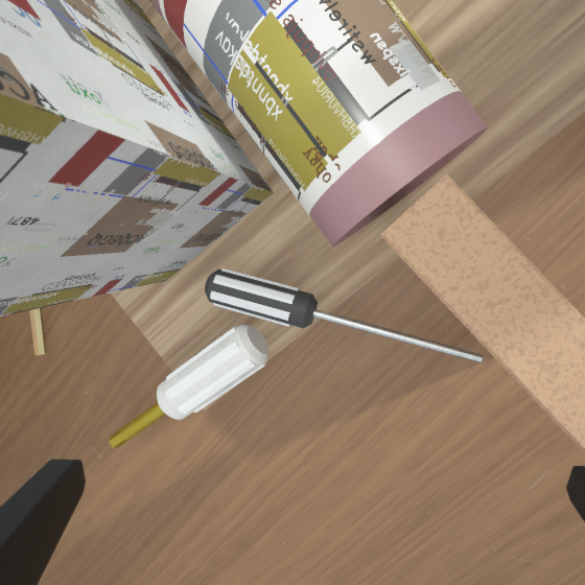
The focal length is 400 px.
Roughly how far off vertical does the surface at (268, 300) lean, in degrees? approximately 84 deg
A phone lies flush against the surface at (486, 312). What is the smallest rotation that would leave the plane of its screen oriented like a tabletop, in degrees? approximately 0 deg
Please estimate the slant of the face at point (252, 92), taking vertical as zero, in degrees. approximately 50 deg
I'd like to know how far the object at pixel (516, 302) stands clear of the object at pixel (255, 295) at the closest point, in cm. approximately 0.4 centimeters
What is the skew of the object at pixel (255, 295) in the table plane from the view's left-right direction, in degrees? approximately 13 deg
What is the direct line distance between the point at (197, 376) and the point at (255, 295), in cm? approximately 4.9 centimeters
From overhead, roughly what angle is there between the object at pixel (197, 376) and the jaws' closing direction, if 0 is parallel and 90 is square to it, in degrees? approximately 38 deg
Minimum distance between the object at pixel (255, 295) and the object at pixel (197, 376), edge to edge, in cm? approximately 0.6 centimeters
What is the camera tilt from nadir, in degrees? approximately 15 deg
